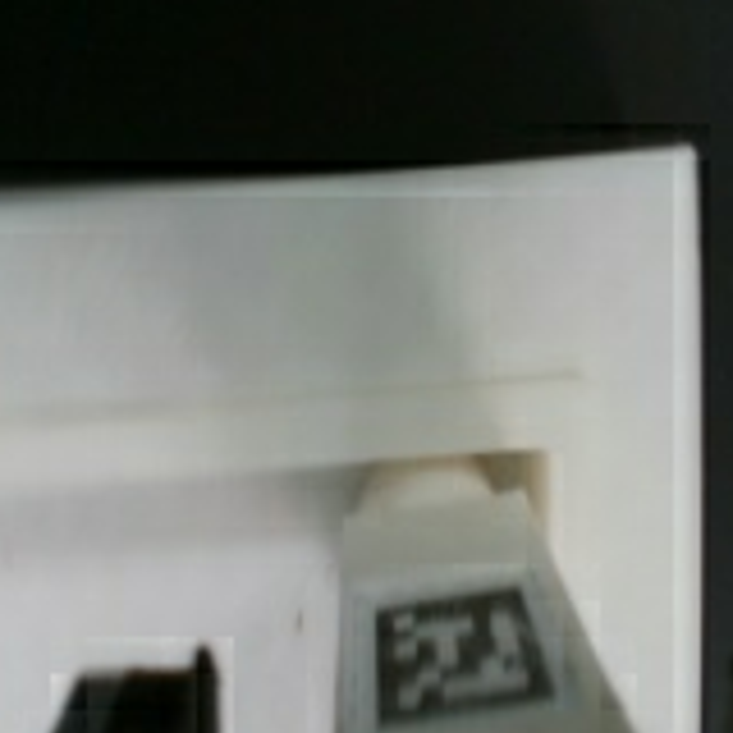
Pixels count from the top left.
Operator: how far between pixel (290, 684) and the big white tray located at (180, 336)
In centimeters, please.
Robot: approx. 5.1 cm
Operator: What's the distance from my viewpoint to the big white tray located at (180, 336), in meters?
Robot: approx. 0.117 m
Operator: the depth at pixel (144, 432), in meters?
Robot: approx. 0.118 m
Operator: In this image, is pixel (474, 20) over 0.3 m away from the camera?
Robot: no
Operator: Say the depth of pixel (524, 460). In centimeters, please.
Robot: approx. 11.9 cm
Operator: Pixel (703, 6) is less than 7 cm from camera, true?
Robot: no
